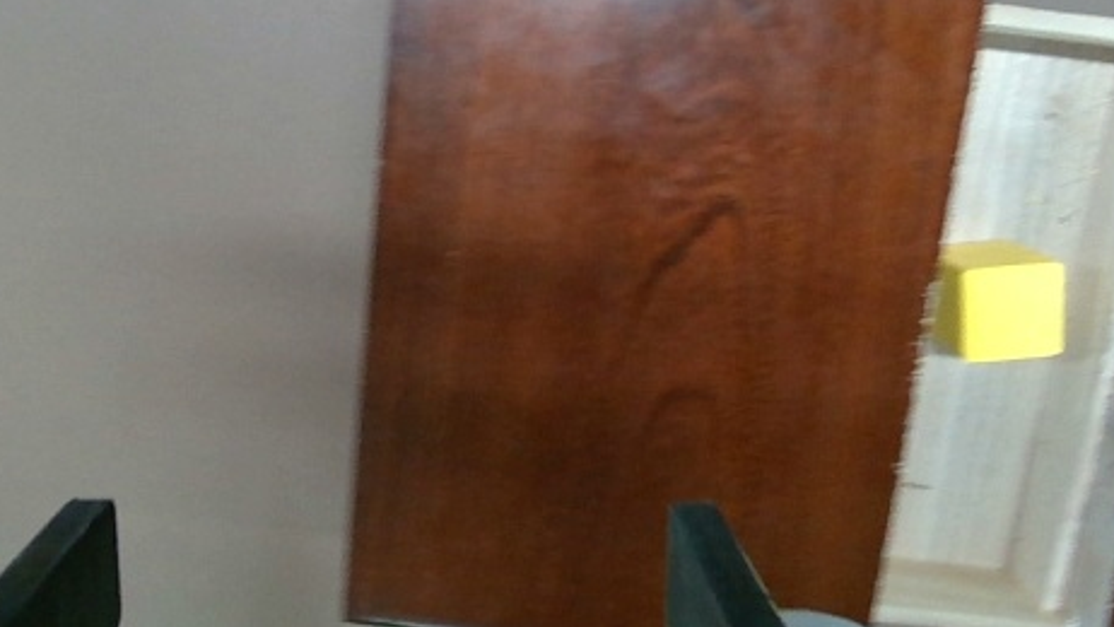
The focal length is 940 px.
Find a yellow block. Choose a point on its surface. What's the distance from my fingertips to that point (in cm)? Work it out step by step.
Where the fingertips would meet: pixel (394, 532), depth ~ 16.4 cm
Yellow block: pixel (1001, 288), depth ~ 45.9 cm
Ahead = object depth - fingertip depth = 45.9 - 16.4 = 29.5 cm
Right of the fingertips ~ 28.1 cm
Down from the fingertips ~ -0.8 cm
Straight-line distance = sqrt(ahead**2 + right**2 + down**2) = sqrt(29.5**2 + 28.1**2 + (-0.8)**2) = 40.7 cm
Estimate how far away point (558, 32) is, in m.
0.409
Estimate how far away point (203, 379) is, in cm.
66.2
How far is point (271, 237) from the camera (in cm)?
64.4
